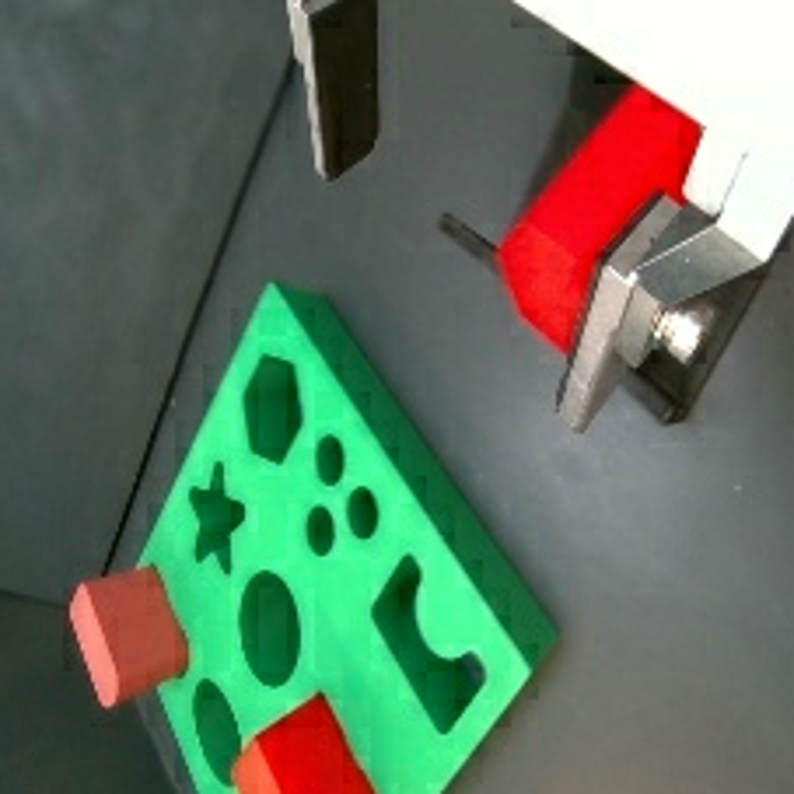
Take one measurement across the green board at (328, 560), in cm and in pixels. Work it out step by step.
True span ≈ 20.6 cm
Opposite edges: (189, 658), (447, 478)
Span in the image = sqrt((447 - 189)^2 + (658 - 478)^2) = 315 px
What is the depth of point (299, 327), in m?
0.34
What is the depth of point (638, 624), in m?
0.28
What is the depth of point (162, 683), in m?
0.39
